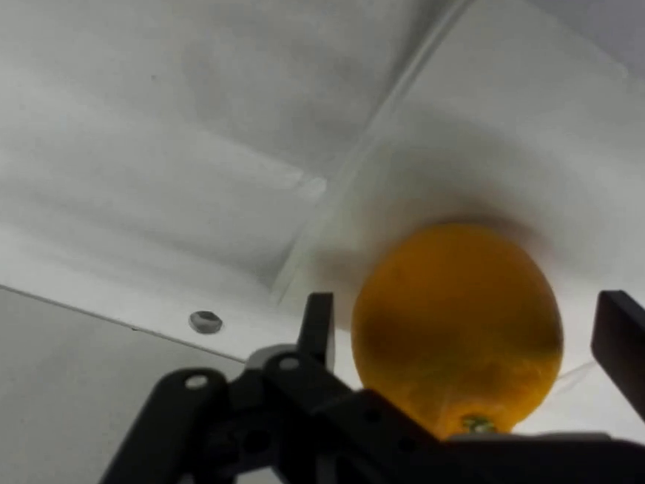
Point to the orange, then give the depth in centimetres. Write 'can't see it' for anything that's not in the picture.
x=455, y=321, 14.0 centimetres

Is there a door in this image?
no

